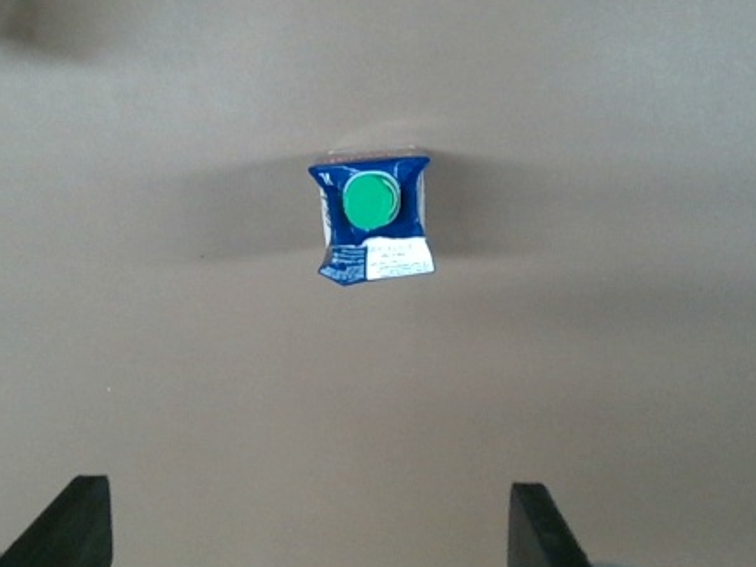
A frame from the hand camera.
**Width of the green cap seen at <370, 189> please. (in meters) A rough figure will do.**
about 0.03 meters

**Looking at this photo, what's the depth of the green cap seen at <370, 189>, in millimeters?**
about 379 millimeters

